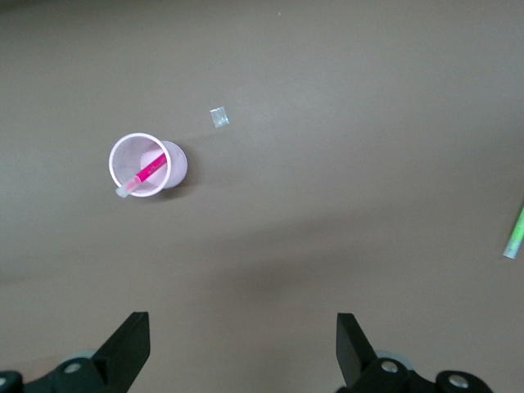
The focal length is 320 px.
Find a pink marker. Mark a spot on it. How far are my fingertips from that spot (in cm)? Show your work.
Where the fingertips would meet: pixel (244, 320), depth ≈ 16.4 cm
Pink marker: pixel (129, 186), depth ≈ 45.2 cm
Forward = object depth − fingertip depth = 45.2 − 16.4 = 28.8 cm
Right of the fingertips ≈ -18.2 cm
Down from the fingertips ≈ -8.2 cm
Straight-line distance = √(forward² + right² + down²) = √(28.8² + (-18.2)² + (-8.2)²) = 35.0 cm
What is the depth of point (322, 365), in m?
0.581
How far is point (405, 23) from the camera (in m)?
0.486
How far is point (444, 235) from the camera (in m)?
0.535
